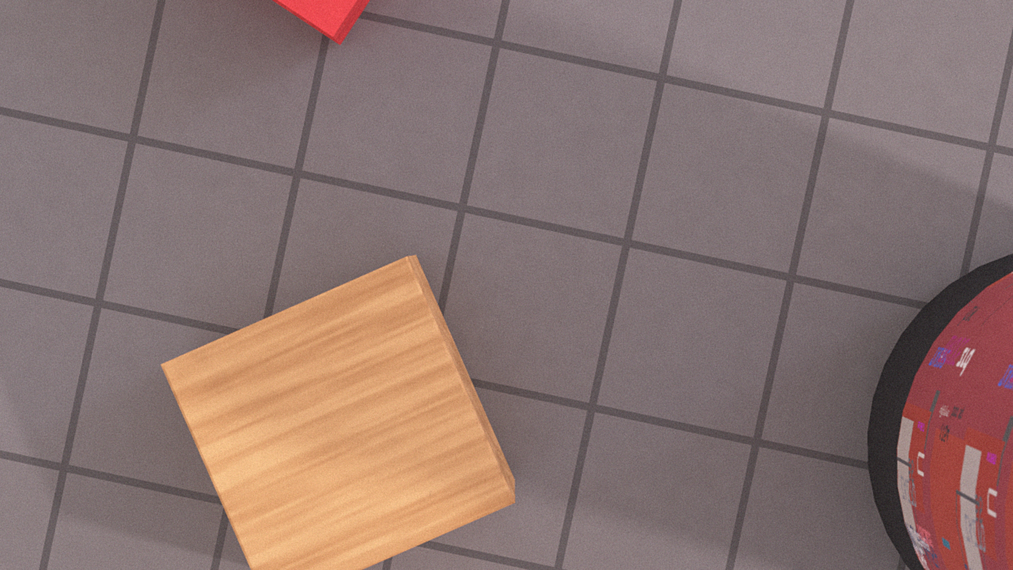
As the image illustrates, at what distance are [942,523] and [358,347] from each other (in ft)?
0.347

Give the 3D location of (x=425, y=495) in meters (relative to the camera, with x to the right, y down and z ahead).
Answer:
(-0.014, 0.036, 0.467)

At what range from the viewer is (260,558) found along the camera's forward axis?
46.8cm

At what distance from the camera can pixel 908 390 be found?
476 millimetres

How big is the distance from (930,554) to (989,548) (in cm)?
6.9

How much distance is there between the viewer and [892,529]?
50.1 cm

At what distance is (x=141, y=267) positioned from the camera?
513 millimetres

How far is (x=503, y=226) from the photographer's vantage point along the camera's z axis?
1.684 feet

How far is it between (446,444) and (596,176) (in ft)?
0.235

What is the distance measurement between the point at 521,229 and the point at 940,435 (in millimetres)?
111

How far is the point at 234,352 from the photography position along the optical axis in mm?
467

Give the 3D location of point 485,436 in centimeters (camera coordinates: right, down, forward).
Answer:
(-0.4, 2.6, 46.8)

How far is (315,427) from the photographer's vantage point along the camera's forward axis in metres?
0.467

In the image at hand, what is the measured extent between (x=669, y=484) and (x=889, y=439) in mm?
48

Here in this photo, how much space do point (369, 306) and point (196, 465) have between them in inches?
2.60

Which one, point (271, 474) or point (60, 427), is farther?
point (60, 427)

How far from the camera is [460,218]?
513 millimetres

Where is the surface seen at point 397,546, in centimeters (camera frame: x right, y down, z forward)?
(-1.9, 4.5, 46.8)

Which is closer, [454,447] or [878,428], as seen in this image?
[454,447]

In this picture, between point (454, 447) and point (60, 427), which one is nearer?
point (454, 447)

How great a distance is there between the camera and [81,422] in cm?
51.4
